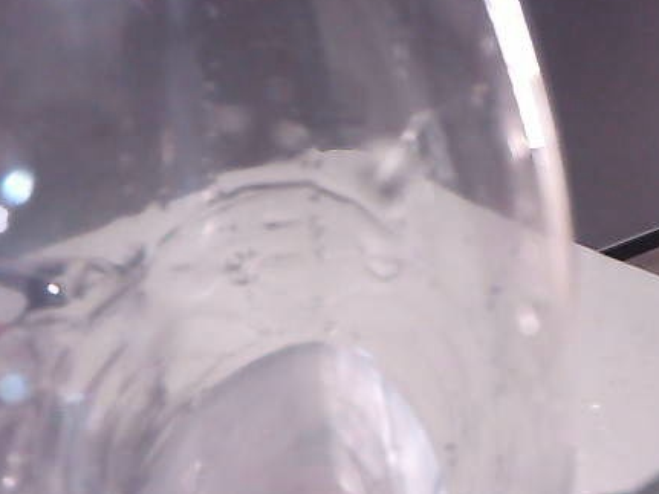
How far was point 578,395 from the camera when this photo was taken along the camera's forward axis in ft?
0.920

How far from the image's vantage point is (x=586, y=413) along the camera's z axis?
0.271 meters

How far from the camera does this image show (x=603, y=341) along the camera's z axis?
0.309m

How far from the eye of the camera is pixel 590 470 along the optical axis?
0.807 feet

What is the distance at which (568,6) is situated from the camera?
4.759 ft

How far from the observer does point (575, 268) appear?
0.366m

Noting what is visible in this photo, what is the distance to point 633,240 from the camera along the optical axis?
73.81 inches

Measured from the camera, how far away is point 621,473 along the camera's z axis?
24.4 centimetres

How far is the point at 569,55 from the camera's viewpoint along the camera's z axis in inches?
59.47
